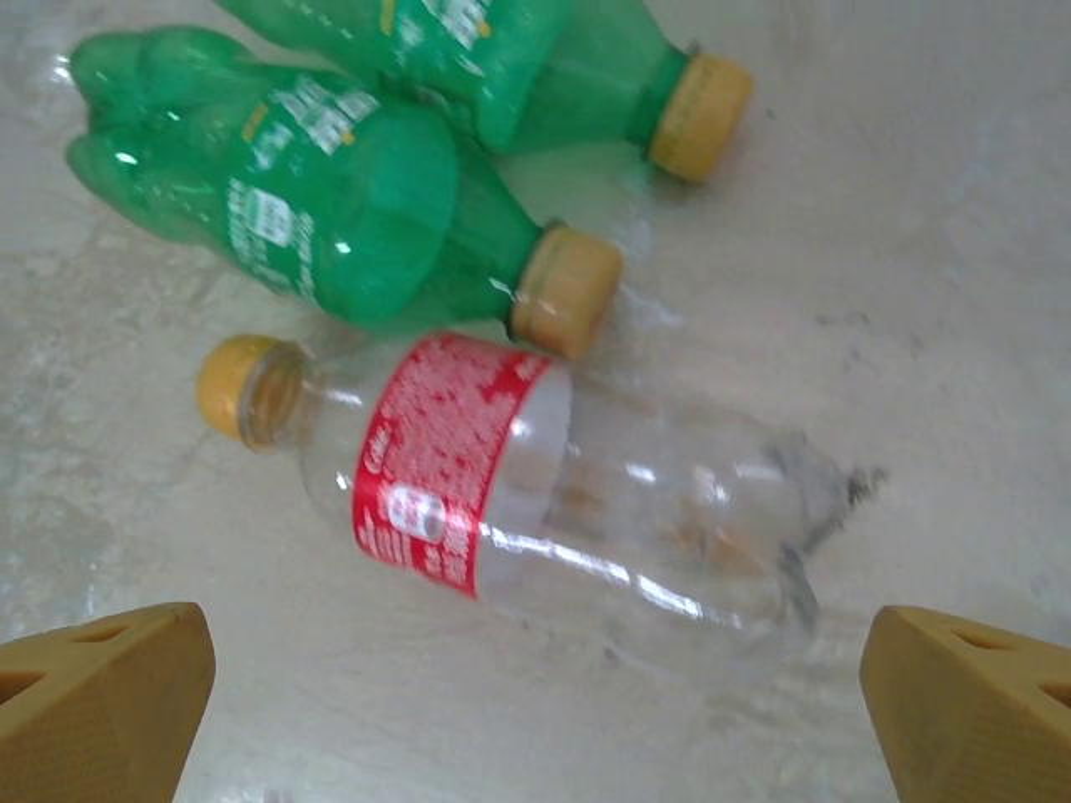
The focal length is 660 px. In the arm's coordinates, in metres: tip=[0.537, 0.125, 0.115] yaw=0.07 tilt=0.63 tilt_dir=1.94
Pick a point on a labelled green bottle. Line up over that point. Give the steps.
Labelled green bottle: at (340, 193)
Spot straight below the gripper: (585, 586)
Gap right in the image ≈ -0.055 m
Gap up in the image ≈ 0.088 m
Image right, in the arm's axes = (cos(yaw), sin(yaw)) = (cos(0.07), sin(0.07)) = (0.998, 0.070)
Image up, in the arm's axes = (-sin(yaw), cos(yaw)) = (-0.070, 0.998)
Move = gap right · image right + gap up · image up = -0.055 · (0.998, 0.070) + 0.088 · (-0.070, 0.998) = (-0.061, 0.084) m
New position = tip + move = (0.537, 0.125) + (-0.061, 0.084) = (0.476, 0.209) m
Distance to move = √((-0.061)² + 0.084²) = 0.104 m
Lined up before moving (within 0.02 m)? 0.104 ≥ 0.02, so no
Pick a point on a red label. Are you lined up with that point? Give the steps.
Red label: at (456, 393)
Spot straight below the gripper: (585, 586)
Gap right in the image ≈ -0.026 m
Gap up in the image ≈ 0.041 m
Image right, in the arm's axes = (cos(yaw), sin(yaw)) = (cos(0.07), sin(0.07)) = (0.998, 0.070)
Image up, in the arm's axes = (-sin(yaw), cos(yaw)) = (-0.070, 0.998)
Move = gap right · image right + gap up · image up = -0.026 · (0.998, 0.070) + 0.041 · (-0.070, 0.998) = (-0.029, 0.039) m
New position = tip + move = (0.537, 0.125) + (-0.029, 0.039) = (0.508, 0.164) m
Distance to move = √((-0.029)² + 0.039²) = 0.049 m
Lined up (within 0.02 m)? 0.049 ≥ 0.02, so no
